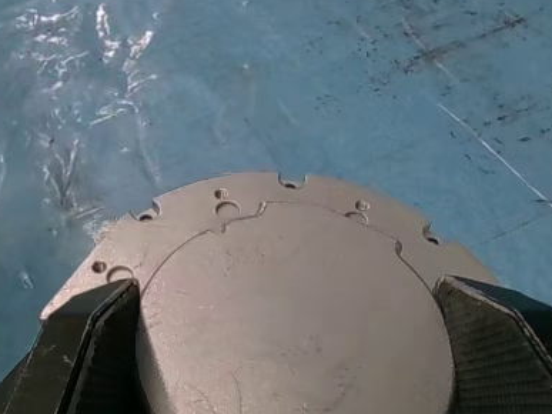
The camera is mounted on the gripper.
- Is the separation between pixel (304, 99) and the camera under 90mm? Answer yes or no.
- no
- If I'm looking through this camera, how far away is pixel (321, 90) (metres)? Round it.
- It's 0.23m away.
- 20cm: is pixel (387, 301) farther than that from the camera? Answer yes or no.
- no
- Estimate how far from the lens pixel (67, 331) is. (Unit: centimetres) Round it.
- Maybe 8cm.
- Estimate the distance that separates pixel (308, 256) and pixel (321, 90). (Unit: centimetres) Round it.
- About 13cm, straight-line.
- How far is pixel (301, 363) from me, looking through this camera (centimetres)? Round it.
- Looks like 9cm.
